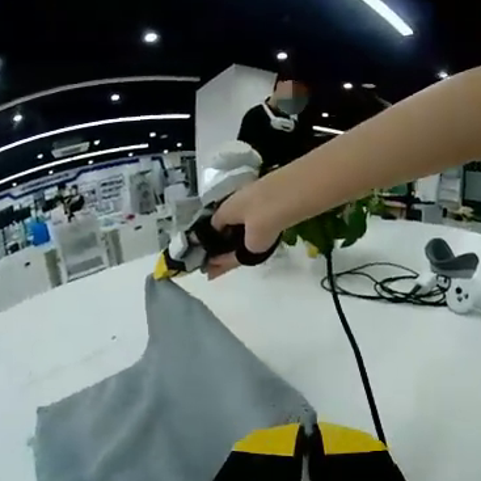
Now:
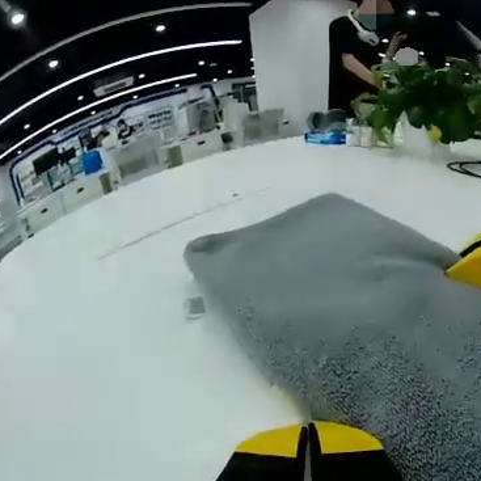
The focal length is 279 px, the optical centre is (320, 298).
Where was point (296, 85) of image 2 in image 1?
hidden
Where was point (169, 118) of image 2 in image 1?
[120, 188]
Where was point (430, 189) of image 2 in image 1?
[275, 328]
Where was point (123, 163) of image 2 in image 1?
[67, 241]
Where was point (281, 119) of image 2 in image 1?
hidden
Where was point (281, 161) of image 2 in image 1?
hidden
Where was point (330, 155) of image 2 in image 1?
hidden
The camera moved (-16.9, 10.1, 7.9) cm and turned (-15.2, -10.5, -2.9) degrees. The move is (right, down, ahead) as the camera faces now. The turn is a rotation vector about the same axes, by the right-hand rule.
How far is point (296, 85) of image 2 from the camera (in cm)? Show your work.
Match in image 1: hidden, so can't triangulate
Depth ≈ 239.0 cm
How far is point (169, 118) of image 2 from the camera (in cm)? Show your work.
Match in image 1: (120, 188)
Lens distortion: too large to triangulate
Depth ≈ 473.3 cm
